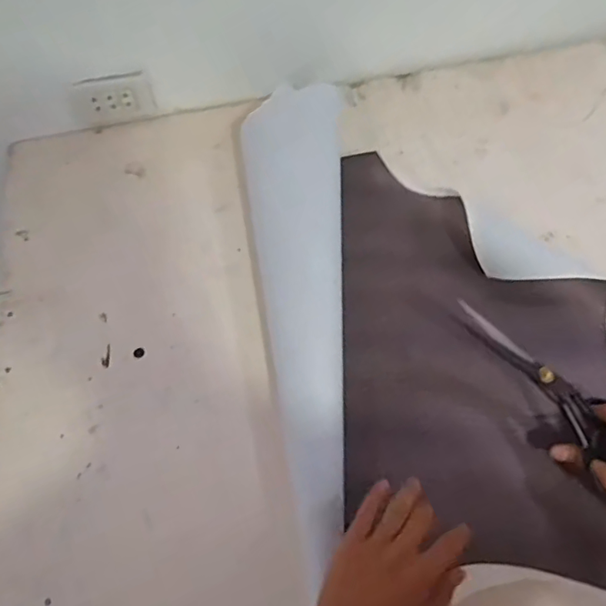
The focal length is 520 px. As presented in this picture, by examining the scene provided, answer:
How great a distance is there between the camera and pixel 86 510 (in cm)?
55.8

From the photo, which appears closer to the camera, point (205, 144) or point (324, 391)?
point (324, 391)

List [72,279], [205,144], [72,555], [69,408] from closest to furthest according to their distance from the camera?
[72,555] < [69,408] < [72,279] < [205,144]

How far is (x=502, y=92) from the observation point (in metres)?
0.831

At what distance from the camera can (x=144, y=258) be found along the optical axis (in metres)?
0.714

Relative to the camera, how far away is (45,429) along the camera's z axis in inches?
23.28

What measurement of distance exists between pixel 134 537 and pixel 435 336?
40.7cm

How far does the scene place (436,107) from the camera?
809 mm

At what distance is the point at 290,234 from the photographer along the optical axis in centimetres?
68.5

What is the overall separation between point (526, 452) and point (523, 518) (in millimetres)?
67

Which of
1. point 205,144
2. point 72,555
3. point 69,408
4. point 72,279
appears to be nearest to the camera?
point 72,555

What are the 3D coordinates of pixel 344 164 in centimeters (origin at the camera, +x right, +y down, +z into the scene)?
(5.8, -19.6, 73.1)

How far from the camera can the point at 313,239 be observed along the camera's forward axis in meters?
0.679

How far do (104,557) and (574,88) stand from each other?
0.930 m

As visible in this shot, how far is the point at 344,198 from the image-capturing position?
70.5 centimetres

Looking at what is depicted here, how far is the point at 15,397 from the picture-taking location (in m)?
0.612

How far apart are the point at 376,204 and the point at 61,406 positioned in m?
0.472

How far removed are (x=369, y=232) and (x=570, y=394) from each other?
1.003 feet

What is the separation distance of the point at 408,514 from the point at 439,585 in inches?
2.29

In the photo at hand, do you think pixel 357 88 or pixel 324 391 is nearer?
pixel 324 391

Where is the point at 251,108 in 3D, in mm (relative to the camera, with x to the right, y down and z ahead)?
(-83, -313, 832)

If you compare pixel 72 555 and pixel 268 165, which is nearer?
pixel 72 555

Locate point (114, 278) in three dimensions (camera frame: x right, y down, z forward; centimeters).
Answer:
(-25.5, -3.4, 70.1)
